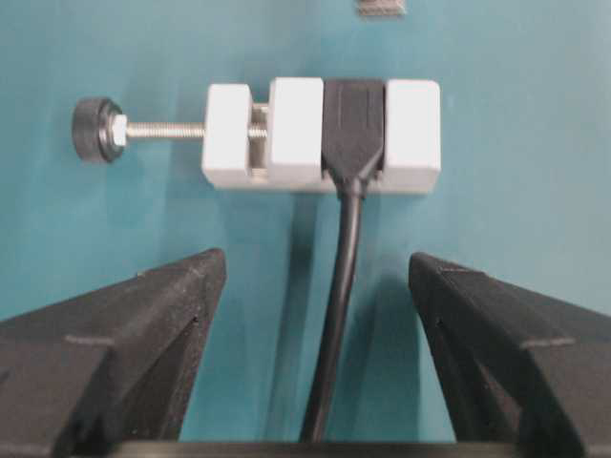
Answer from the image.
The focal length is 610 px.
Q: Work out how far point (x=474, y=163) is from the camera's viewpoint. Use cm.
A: 18.4
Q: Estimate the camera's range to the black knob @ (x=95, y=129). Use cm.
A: 16.9
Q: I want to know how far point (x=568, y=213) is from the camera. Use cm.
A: 17.8
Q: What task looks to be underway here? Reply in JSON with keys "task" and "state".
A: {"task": "handling a black cable whose end is held in a white screw clamp", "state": "gripper fingers open on either side of the cable, not touching it"}
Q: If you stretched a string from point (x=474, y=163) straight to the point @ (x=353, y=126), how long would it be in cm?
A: 4.4
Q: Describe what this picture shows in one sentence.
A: A close-up from a gripper camera of a white clamp-like fixture with a threaded screw and black knob, holding the dark head of a black cable over a blue-green surface, with two dark gripper fingers in the foreground.
